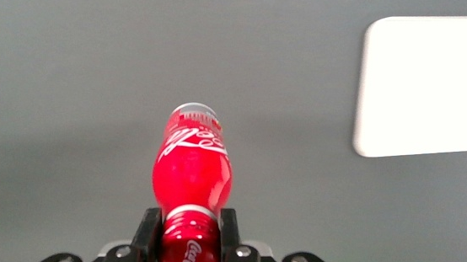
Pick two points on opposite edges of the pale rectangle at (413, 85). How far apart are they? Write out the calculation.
Real size ~ 25.9 cm
Opposite edges: (413, 17), (413, 154)
Size in the image = 154 - 17 = 137 px
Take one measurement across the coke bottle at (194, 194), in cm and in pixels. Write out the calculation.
Real size ~ 4.3 cm
Opposite edges: (154, 194), (229, 194)
Size in the image = 229 - 154 = 75 px
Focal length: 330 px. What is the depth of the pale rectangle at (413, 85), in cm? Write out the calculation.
Depth = focal length * real size / size in the image = 330 * 25.9 / 137 = 62.4 cm
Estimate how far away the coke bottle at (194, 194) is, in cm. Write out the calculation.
Depth = focal length * real size / size in the image = 330 * 4.3 / 75 = 18.9 cm
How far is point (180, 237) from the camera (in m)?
0.137
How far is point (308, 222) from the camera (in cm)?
63.8
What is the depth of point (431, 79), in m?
0.599
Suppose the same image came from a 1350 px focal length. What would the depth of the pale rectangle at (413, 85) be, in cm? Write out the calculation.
Depth = focal length * real size / size in the image = 1350 * 25.9 / 137 = 255.2 cm
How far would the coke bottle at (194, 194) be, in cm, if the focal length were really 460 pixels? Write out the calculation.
Depth = focal length * real size / size in the image = 460 * 4.3 / 75 = 26.4 cm
